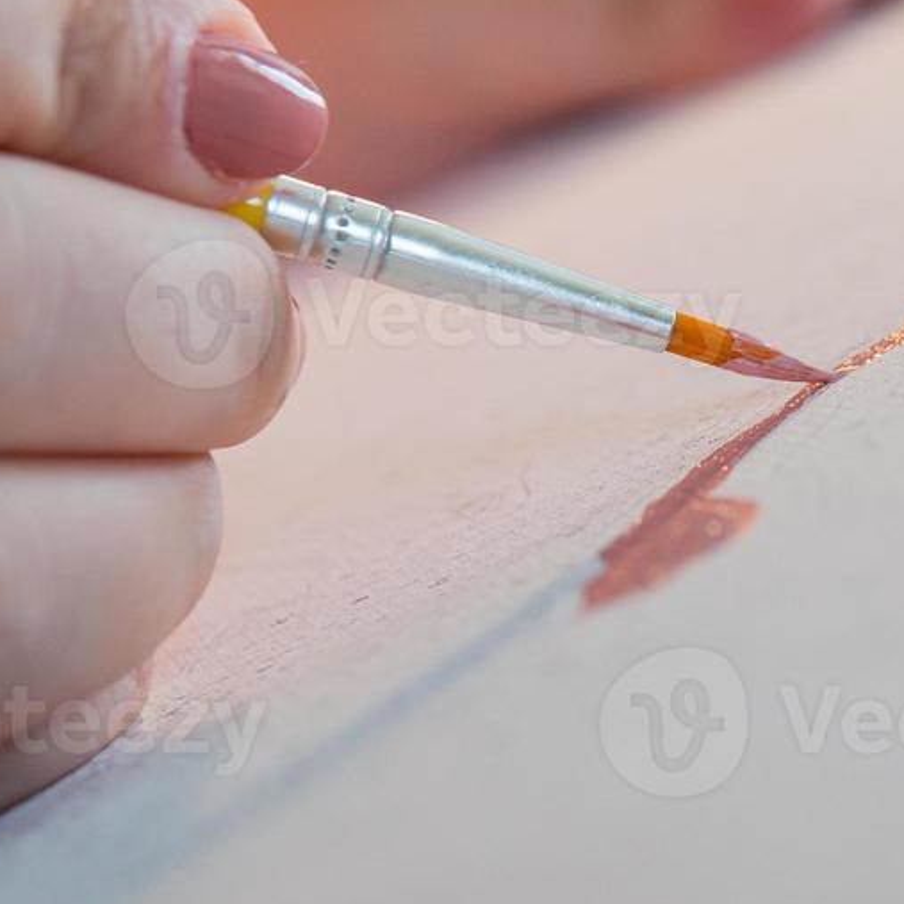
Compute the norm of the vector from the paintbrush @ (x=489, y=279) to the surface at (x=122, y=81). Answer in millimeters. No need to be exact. Approximately 23 millimetres.
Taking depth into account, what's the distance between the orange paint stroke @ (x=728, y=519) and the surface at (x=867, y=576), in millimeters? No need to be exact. About 10 millimetres apart.
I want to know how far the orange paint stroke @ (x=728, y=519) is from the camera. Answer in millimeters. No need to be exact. It's 140 millimetres away.
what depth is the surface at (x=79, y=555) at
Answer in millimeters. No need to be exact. The depth is 142 millimetres.
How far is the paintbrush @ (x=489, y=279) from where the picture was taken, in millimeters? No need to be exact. Depth: 152 millimetres.
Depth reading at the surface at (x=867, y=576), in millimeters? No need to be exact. Around 132 millimetres.
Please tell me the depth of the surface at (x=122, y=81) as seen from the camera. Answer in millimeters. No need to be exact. It's 143 millimetres away.
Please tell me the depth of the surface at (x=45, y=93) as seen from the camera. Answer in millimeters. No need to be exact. Somewhere near 142 millimetres.
